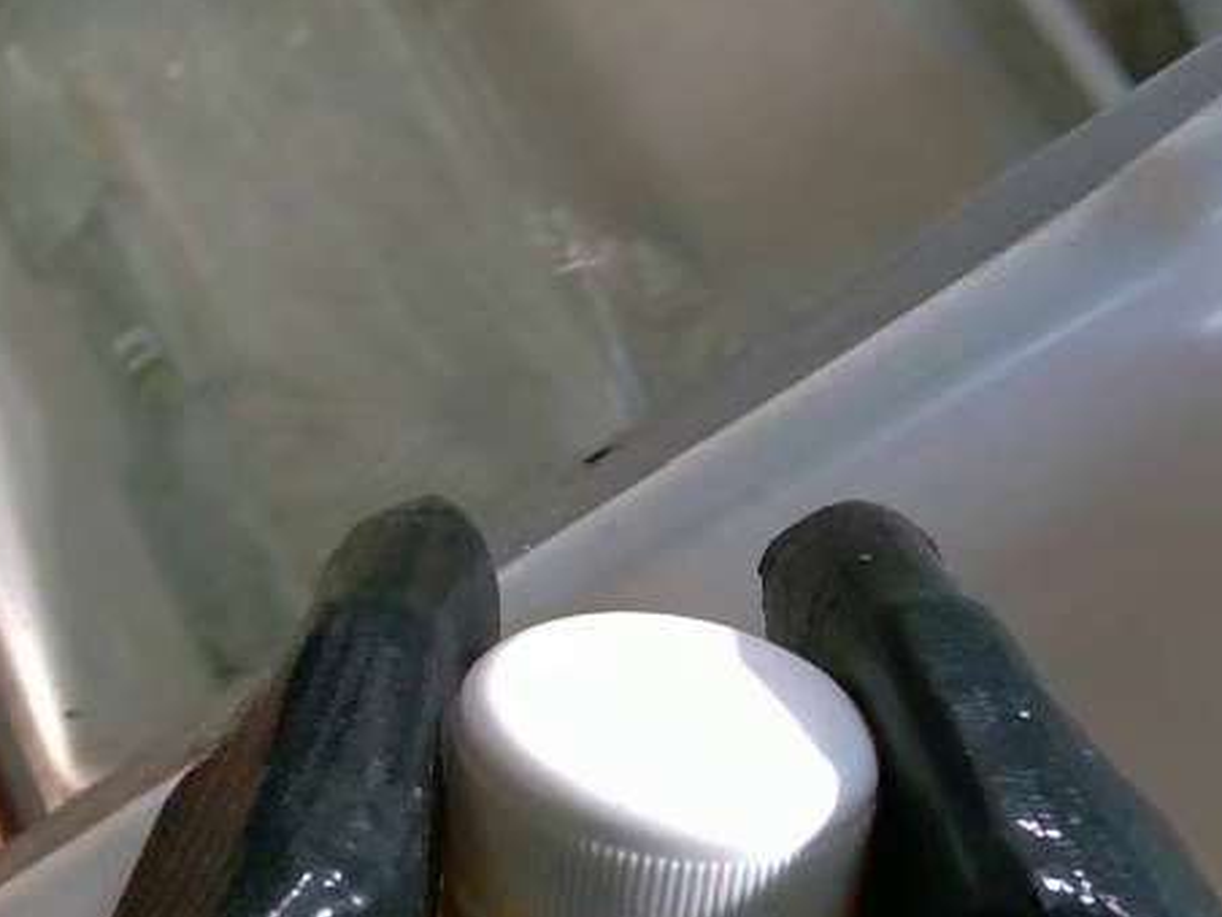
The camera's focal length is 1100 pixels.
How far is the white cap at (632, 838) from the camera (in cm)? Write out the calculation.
True size ≈ 2.5 cm
Edge pixels: (449, 814), (859, 869)
Apparent size = sqrt((859 - 449)^2 + (869 - 814)^2) = 414 px
Distance = focal length * true size / apparent size = 1100 * 2.5 / 414 = 6.6 cm
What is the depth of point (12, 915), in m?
0.205
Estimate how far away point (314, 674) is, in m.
0.069
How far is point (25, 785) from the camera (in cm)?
38.6
